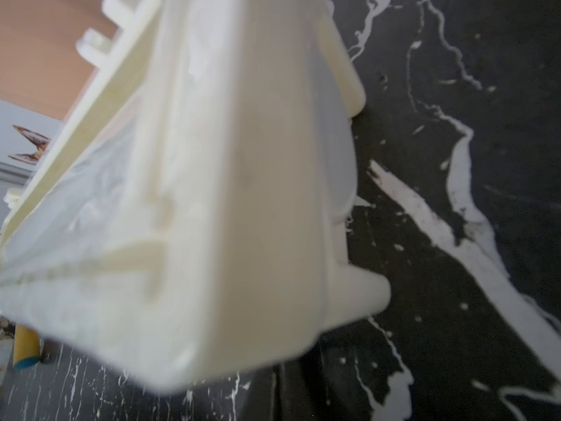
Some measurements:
The surface at (427, 300) is at a depth of 7cm.
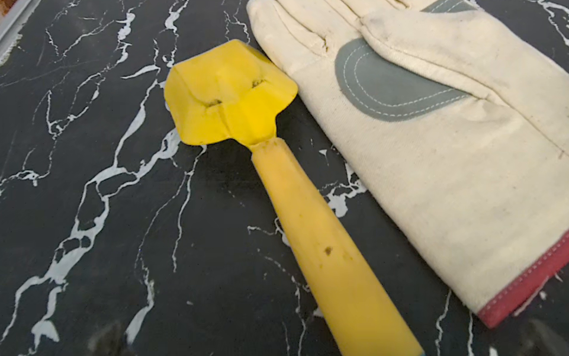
The glove near (447, 119) is at a depth of 20cm.
